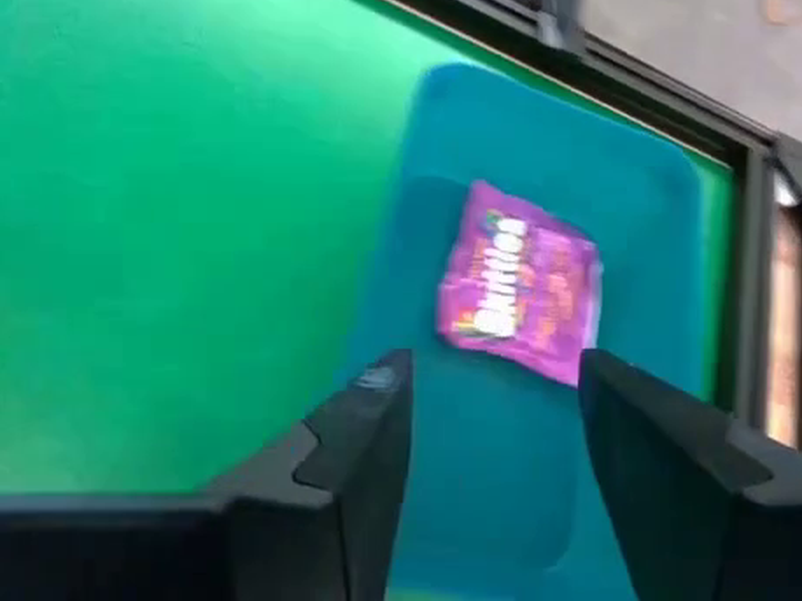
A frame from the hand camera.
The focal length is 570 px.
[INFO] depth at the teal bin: 270 mm
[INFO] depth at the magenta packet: 263 mm
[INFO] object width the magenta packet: 74 mm
